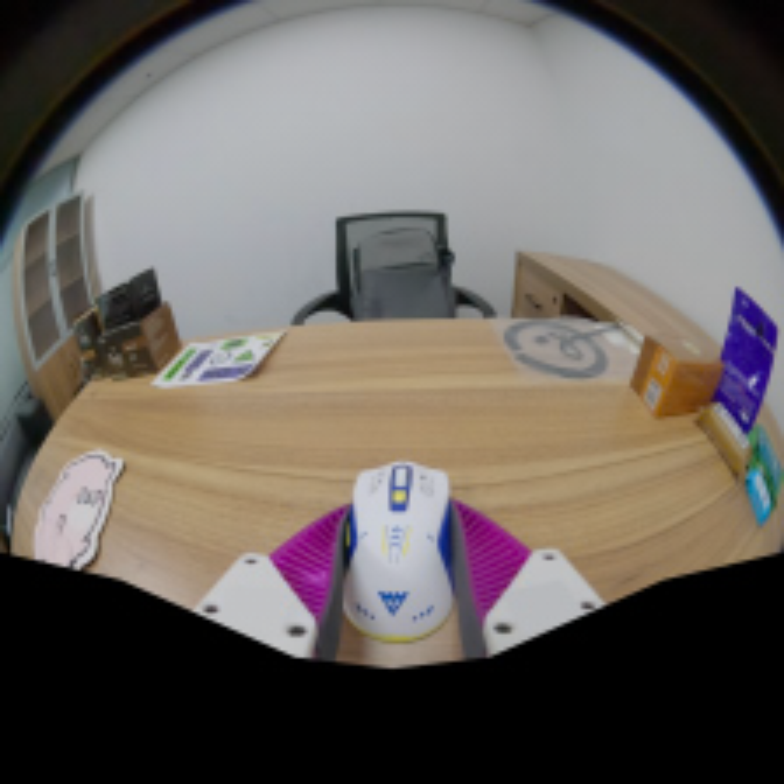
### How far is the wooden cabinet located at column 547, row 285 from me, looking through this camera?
84.5cm

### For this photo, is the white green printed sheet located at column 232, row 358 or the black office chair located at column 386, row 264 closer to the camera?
the white green printed sheet

